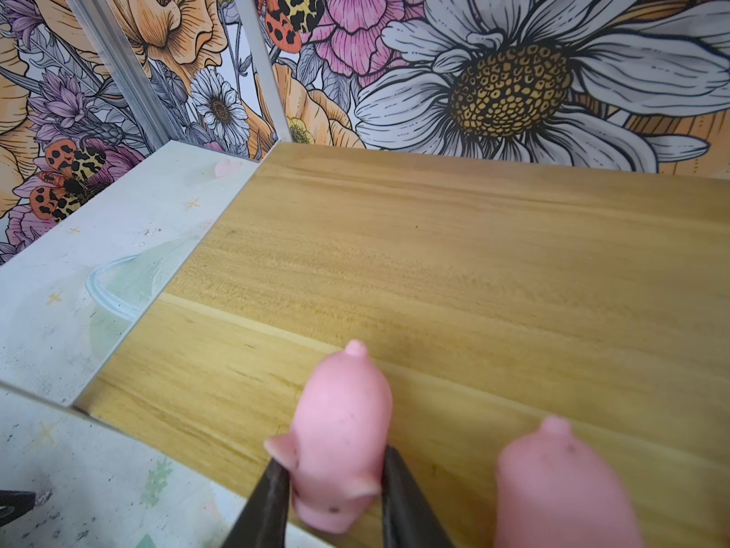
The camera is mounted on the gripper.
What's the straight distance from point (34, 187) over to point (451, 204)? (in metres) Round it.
0.68 metres
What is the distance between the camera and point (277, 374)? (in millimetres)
123 millimetres
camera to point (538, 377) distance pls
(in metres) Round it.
0.12 metres
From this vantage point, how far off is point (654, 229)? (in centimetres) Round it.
16 centimetres
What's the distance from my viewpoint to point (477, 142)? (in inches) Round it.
14 inches
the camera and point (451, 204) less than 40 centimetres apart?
Yes
